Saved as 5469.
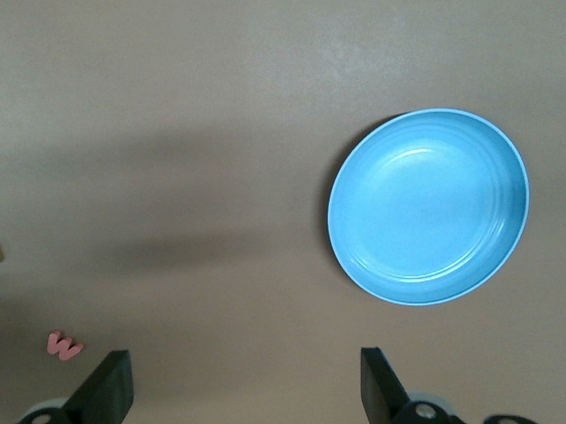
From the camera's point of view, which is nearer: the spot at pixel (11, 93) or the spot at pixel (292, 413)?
The spot at pixel (11, 93).
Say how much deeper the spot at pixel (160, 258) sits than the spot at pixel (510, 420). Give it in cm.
About 30.1 centimetres.
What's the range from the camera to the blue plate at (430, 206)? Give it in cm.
About 39.7 centimetres.
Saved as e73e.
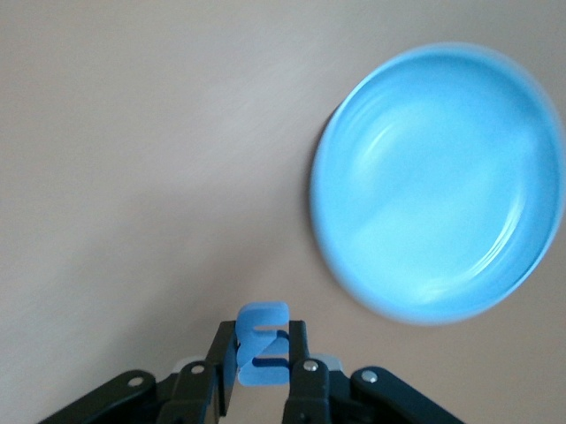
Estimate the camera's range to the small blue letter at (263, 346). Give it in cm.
About 13.7 centimetres.
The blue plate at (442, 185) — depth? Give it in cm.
About 26.7 centimetres.
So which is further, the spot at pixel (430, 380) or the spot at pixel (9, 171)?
The spot at pixel (430, 380).
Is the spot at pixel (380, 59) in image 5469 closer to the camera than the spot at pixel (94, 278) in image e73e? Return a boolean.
False
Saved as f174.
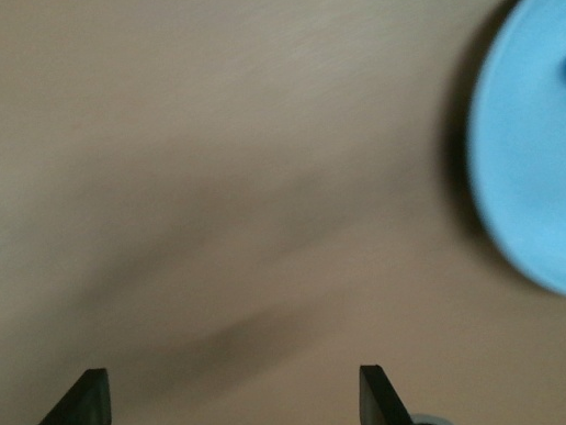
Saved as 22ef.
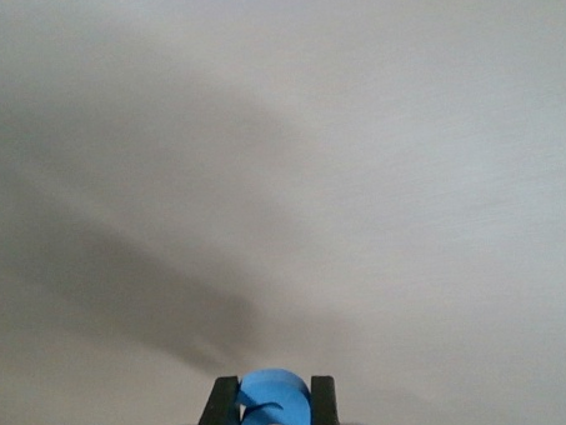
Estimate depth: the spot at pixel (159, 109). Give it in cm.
About 19.0 centimetres.
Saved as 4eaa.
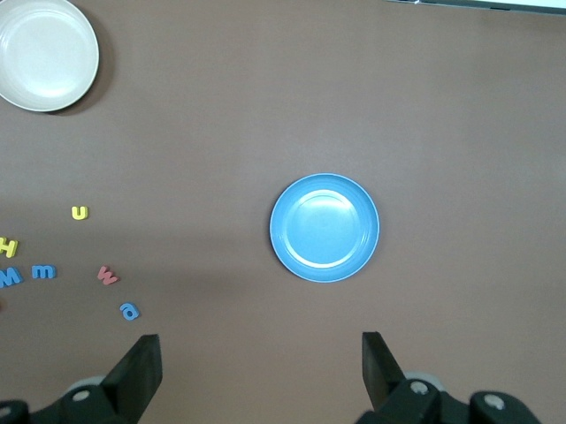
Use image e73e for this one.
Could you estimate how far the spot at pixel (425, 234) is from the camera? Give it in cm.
About 26.8 centimetres.
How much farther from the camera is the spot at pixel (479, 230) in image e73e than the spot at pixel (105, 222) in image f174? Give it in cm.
4.3 centimetres.
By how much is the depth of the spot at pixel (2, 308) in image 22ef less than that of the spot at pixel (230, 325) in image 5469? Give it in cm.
22.2 centimetres.
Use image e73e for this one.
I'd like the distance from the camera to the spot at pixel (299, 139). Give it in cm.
About 25.2 centimetres.
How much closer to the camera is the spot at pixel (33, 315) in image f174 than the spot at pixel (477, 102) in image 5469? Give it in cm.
14.2 centimetres.
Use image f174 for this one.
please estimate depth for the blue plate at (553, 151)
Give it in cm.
About 24.5 centimetres.
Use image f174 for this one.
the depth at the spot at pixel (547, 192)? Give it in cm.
About 24.9 centimetres.
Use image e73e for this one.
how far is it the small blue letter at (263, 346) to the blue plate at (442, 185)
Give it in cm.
About 20.0 centimetres.
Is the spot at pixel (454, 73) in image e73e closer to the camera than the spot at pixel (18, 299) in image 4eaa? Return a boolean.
True
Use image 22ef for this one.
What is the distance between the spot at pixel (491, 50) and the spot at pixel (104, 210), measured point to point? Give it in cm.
About 16.6 centimetres.
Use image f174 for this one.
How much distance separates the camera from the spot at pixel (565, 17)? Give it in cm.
About 22.8 centimetres.
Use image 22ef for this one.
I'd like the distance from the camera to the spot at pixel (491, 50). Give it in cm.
About 18.8 centimetres.
